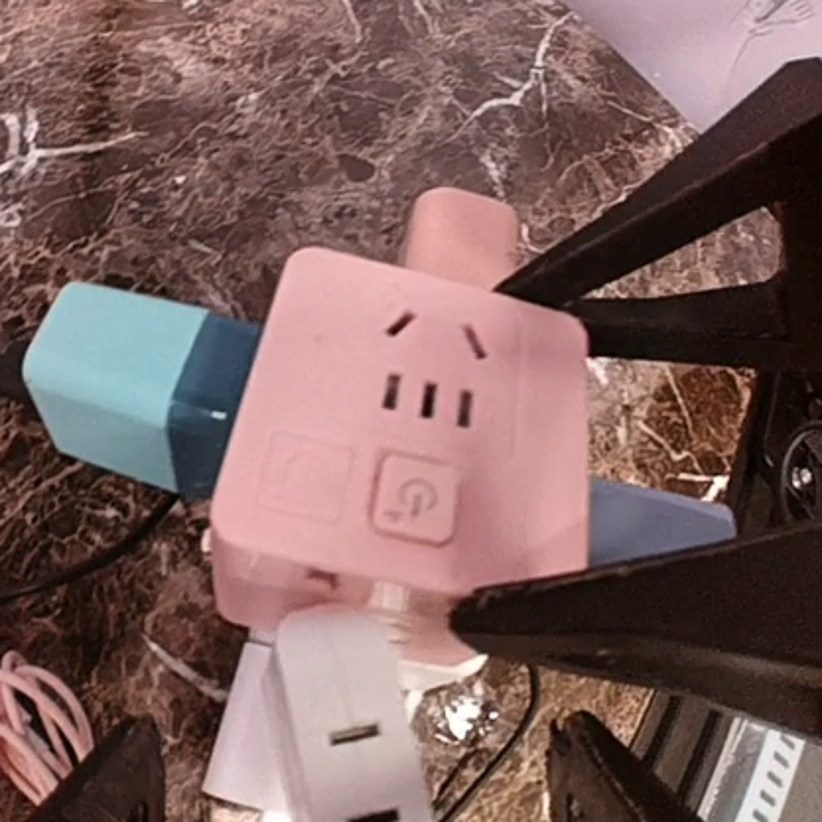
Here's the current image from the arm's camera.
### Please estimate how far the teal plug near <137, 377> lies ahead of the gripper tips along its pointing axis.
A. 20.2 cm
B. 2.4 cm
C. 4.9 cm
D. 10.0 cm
C. 4.9 cm

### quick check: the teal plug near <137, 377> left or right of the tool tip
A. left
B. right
A. left

